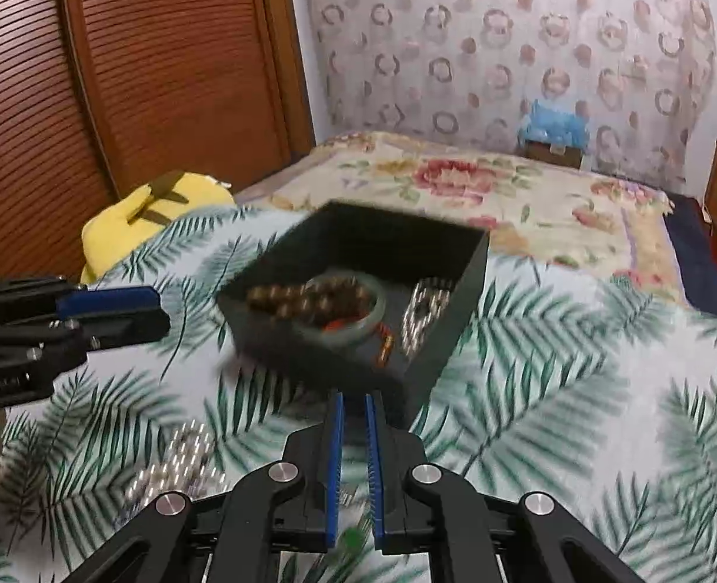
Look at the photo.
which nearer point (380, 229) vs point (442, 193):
Point (380, 229).
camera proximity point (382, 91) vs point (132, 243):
Point (132, 243).
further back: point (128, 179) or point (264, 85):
Point (264, 85).
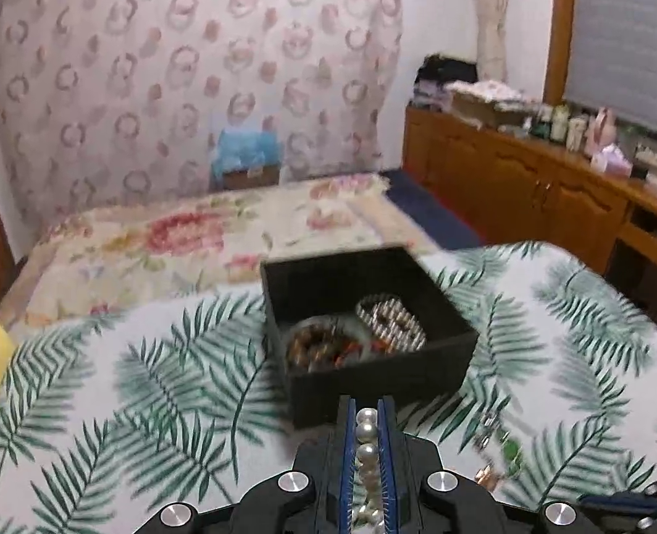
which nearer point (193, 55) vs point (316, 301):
Point (316, 301).
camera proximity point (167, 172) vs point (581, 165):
Point (581, 165).
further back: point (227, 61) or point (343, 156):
Point (343, 156).
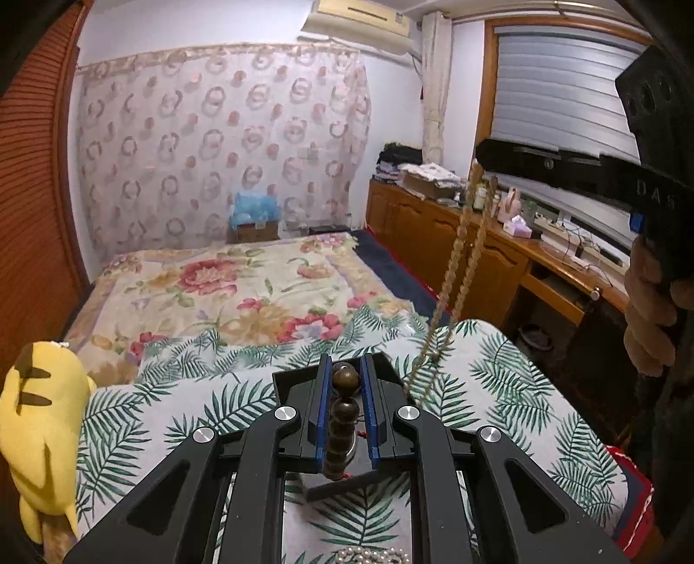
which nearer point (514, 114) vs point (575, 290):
Point (575, 290).
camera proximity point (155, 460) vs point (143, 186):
Point (155, 460).
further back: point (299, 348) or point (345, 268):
Point (345, 268).
